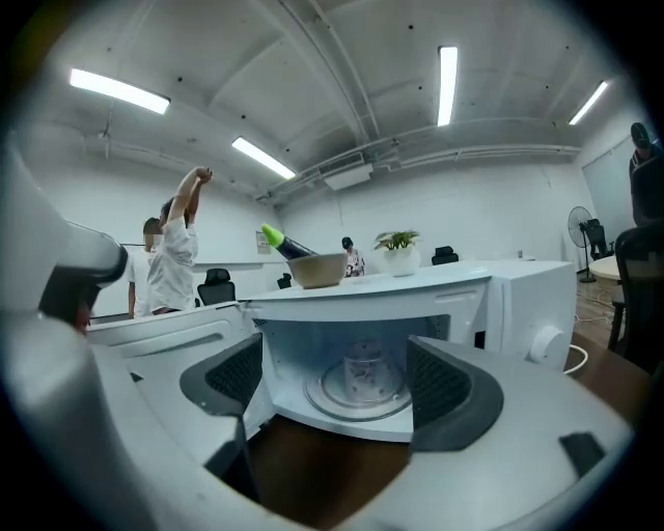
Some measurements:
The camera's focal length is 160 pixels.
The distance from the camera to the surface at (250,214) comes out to three hundred fifty-nine centimetres.
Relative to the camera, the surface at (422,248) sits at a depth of two hundred ninety-eight centimetres.
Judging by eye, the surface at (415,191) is two hundred ninety-nine centimetres from the camera.
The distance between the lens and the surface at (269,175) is three hundred twenty-nine centimetres.
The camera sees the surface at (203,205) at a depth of two hundred fifty-four centimetres.
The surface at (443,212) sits two hundred seventy-five centimetres from the camera.
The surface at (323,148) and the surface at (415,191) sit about two hundred eighteen centimetres from each other.
